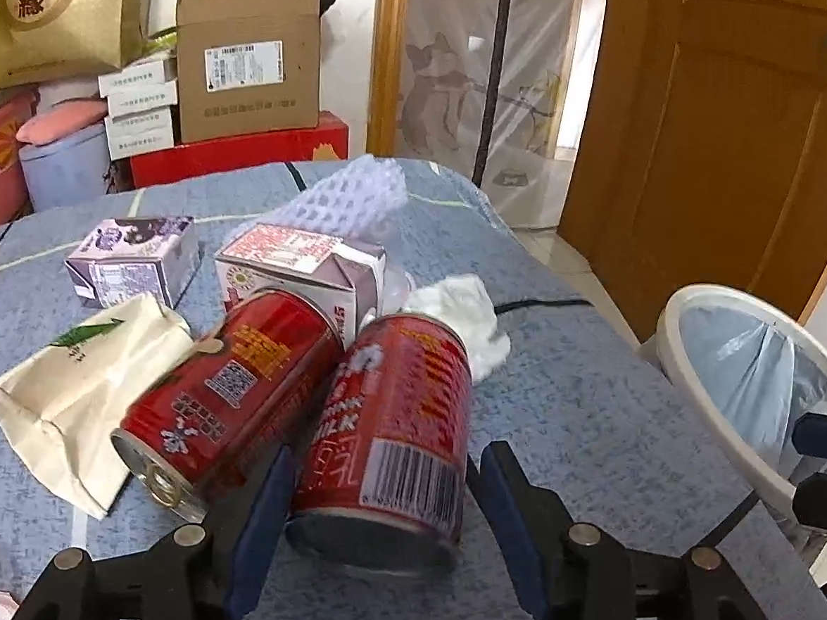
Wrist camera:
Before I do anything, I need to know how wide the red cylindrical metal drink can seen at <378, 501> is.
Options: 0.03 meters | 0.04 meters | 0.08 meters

0.04 meters

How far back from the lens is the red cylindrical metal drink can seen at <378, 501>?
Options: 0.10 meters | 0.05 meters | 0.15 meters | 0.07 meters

0.10 meters

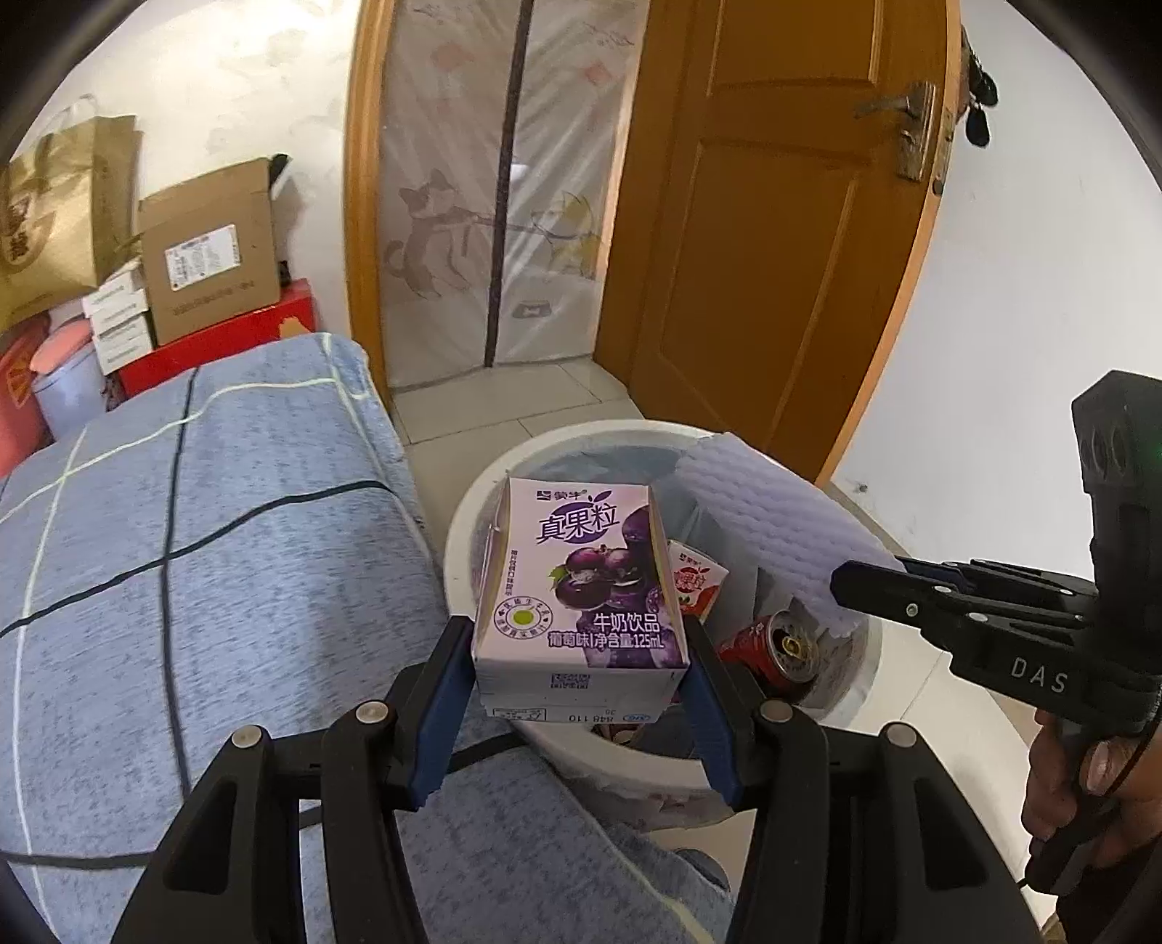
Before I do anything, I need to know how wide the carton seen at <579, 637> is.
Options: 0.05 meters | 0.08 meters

0.05 meters

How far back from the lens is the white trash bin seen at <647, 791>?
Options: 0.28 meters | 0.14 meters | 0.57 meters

0.14 meters

